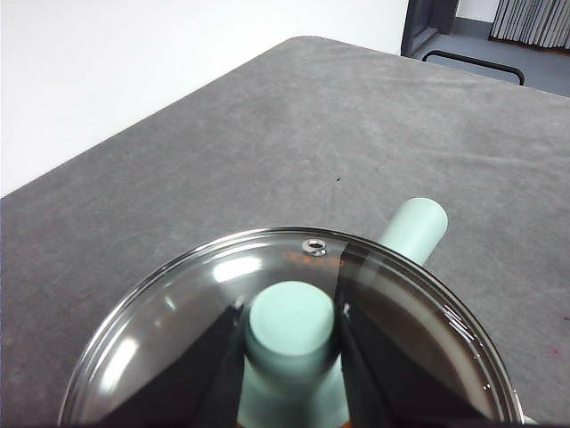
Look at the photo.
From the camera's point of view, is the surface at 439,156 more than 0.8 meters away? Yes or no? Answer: no
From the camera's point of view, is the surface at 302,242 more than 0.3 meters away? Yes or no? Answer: no
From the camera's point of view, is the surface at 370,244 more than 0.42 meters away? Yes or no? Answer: no
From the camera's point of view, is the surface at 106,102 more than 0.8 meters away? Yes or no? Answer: no
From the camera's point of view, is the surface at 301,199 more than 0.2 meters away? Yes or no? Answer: yes
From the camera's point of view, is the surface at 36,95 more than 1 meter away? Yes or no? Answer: no
